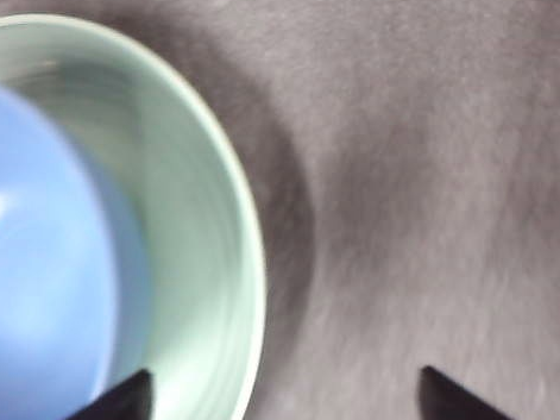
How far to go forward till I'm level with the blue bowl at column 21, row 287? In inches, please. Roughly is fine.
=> 4 in.
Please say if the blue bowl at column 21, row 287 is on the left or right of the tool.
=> Left.
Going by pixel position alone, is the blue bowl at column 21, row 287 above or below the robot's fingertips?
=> Above.
